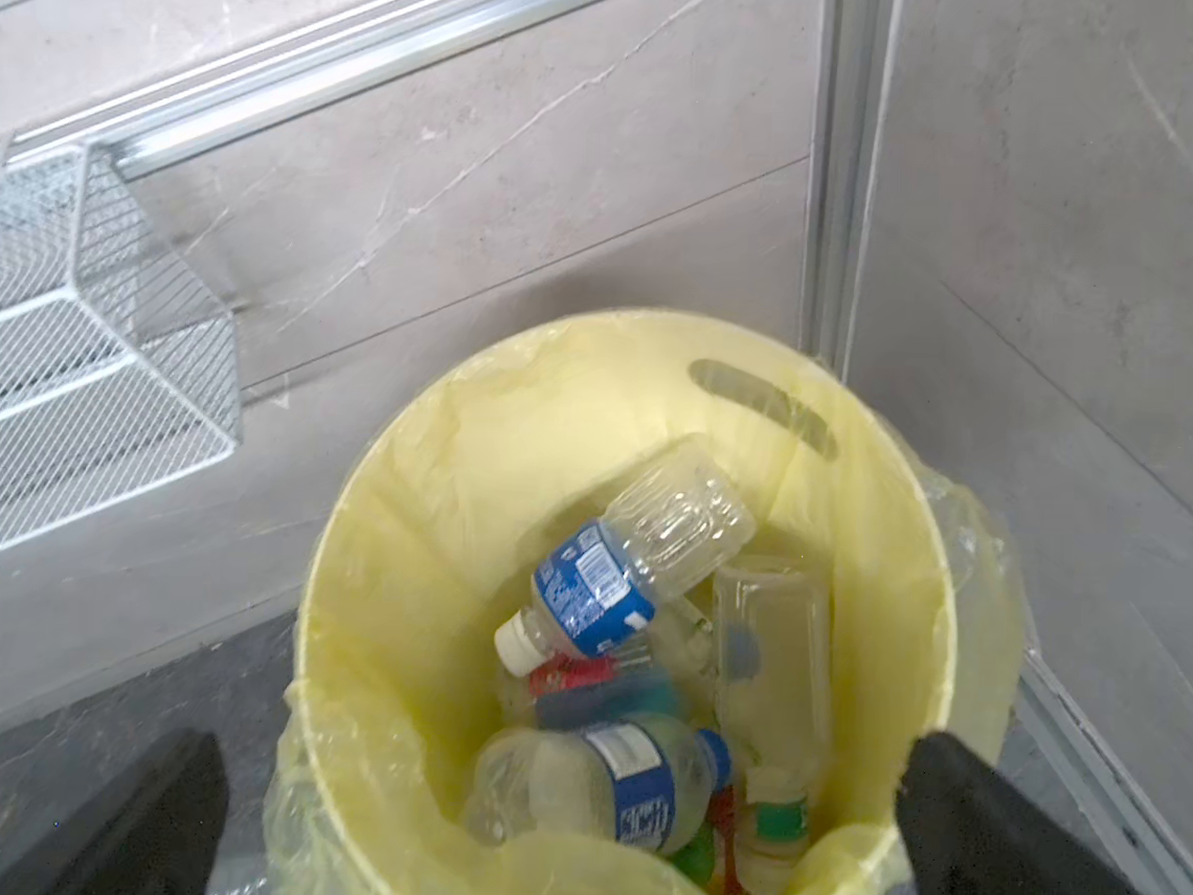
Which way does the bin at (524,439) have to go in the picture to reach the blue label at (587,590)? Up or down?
down
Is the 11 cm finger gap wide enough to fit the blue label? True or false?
true
